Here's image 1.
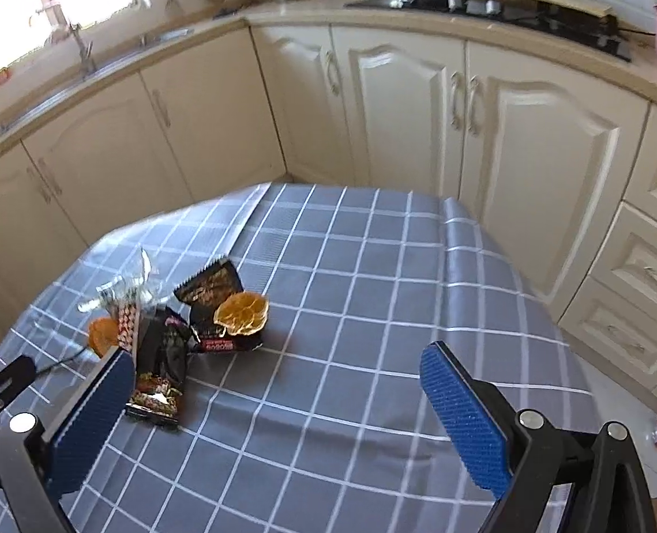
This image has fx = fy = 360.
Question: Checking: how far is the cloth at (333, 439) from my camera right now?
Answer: ~19.8 cm.

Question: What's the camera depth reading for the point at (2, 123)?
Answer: ~92.9 cm.

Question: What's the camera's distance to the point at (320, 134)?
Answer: ~118.5 cm.

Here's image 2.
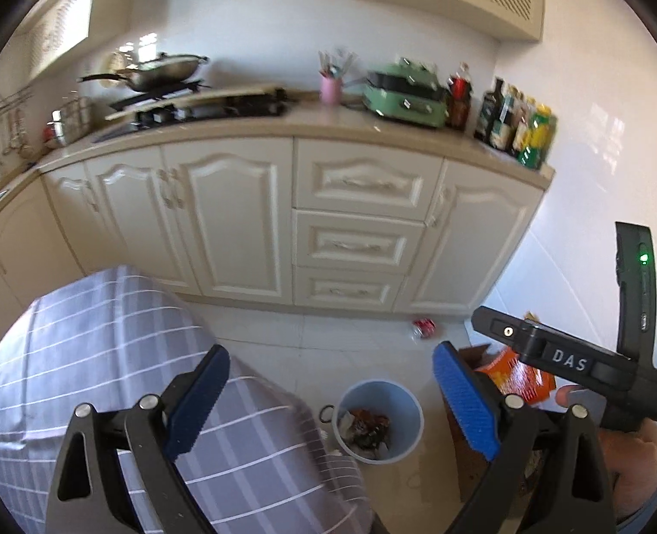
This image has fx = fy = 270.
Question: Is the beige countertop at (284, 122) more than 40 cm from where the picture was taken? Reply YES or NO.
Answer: YES.

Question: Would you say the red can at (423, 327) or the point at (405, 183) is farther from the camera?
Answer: The red can at (423, 327).

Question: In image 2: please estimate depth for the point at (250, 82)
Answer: ~94.2 cm.

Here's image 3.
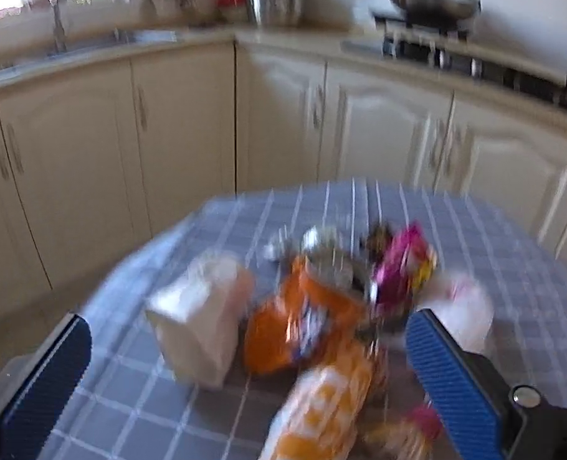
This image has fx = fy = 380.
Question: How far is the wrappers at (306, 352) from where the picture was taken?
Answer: ~23.6 cm.

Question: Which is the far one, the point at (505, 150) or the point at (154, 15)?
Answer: The point at (154, 15).

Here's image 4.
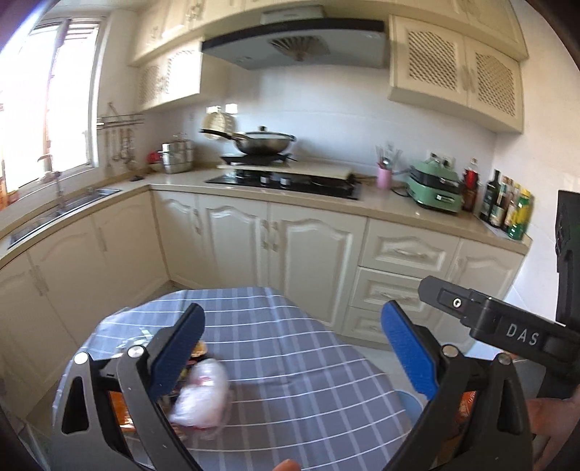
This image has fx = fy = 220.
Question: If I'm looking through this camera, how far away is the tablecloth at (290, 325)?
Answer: ~38.6 cm.

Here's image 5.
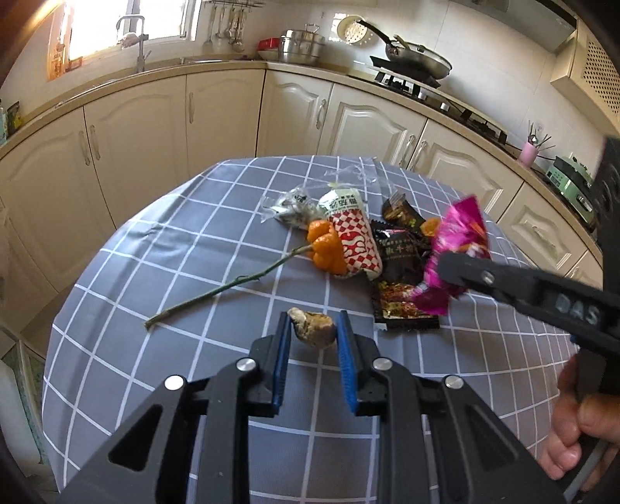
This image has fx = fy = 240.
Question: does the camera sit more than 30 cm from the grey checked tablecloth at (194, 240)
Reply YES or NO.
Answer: NO.

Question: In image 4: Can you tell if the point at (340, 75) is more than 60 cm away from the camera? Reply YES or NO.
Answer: YES.

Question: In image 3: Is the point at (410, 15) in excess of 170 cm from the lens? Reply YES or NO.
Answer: NO.

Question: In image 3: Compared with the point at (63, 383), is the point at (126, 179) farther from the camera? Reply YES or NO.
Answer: YES.

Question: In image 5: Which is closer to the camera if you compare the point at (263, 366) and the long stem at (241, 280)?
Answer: The point at (263, 366).

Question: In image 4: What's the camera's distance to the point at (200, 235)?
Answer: ~114.4 cm.

